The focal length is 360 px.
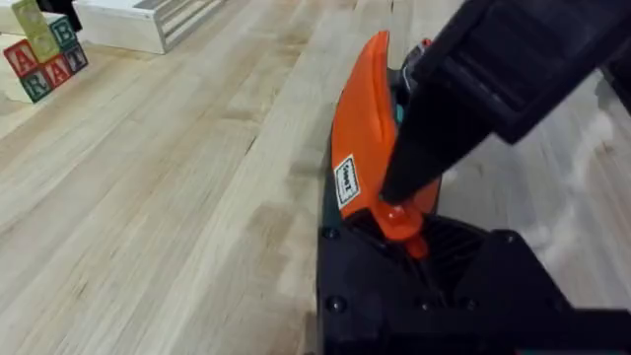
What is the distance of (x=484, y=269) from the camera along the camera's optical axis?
143 millimetres

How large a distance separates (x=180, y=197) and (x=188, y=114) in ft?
0.381

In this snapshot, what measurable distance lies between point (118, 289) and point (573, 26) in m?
0.266

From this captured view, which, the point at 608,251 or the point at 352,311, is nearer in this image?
the point at 352,311

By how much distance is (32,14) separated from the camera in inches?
14.18

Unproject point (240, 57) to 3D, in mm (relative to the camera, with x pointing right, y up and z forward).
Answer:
(-93, 158, 459)

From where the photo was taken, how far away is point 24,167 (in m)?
0.315

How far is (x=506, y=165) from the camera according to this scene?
0.328 m

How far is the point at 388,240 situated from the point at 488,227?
5.83 inches

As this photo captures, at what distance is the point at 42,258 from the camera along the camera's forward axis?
0.252 metres

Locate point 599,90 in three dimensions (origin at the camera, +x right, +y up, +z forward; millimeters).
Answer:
(341, 108, 426)

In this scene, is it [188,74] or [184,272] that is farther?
[188,74]

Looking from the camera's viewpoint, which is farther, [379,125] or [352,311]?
[379,125]

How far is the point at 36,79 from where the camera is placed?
37.6 centimetres

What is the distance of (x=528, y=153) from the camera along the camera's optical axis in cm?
34.0

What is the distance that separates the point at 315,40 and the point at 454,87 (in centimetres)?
43.3

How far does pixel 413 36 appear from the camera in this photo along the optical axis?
0.512m
